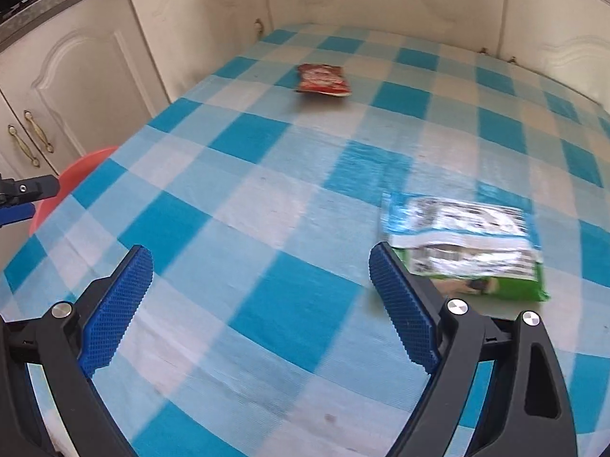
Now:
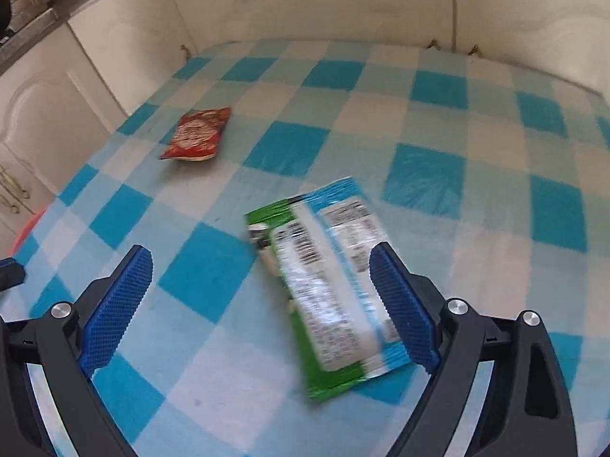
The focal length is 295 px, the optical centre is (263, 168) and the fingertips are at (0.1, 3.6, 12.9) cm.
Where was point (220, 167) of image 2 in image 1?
[352, 107]
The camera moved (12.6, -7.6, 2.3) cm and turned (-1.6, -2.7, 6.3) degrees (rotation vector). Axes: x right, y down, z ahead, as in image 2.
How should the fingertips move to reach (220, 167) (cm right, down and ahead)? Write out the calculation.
In image 1: (352, 107)
Lens distortion: small
Without the rotation = (352, 107) rotated by (1.6, 2.7, -6.3) degrees = (360, 87)
Disparity in x = 360 − 220 = 140 px
Pixels from centre = 360 − 263 = 97 px
Depth = (focal length × move right − pixels from centre × move ahead) / disparity = (295 × 12.6 − 97 × 2.3) / 140 = (3717 − 223.1) / 140 = 3493.9 / 140 = 25.0 cm
Right of the camera = (x − centre x) × depth / focal length = (220 − 263) × 25.0 / 295 = -3.6 cm
Down from the camera = (y − centre y) × depth / focal length = (167 − 168) × 25.0 / 295 = -0.1 cm
Offset = (right, down, depth) − fingertips = (-3.6, -0.1, 25.0) − (0.1, 3.6, 12.9) = (-3.7, -3.7, 12.1) cm
Between the fingers? no
